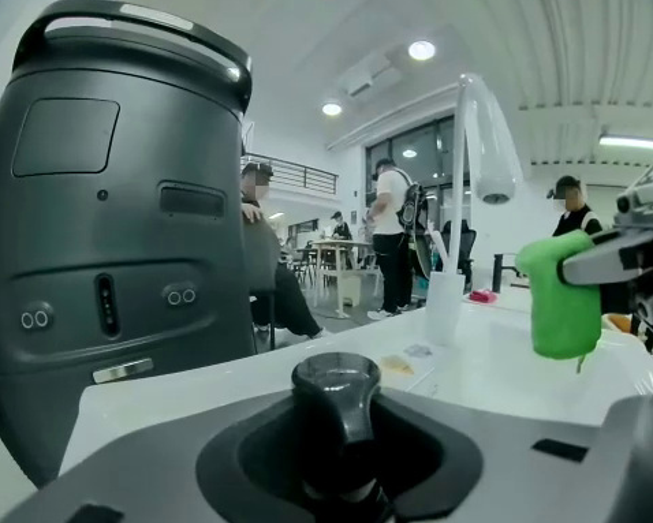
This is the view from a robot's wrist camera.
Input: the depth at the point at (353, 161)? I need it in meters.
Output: 6.446 meters
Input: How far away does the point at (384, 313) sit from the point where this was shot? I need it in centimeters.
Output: 183.8 centimeters
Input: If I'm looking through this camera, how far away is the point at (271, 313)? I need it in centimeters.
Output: 116.1 centimeters
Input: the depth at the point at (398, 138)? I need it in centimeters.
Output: 548.6 centimeters
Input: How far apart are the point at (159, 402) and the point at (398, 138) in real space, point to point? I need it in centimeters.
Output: 691.3 centimeters
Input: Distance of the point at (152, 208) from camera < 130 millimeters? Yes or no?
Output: no
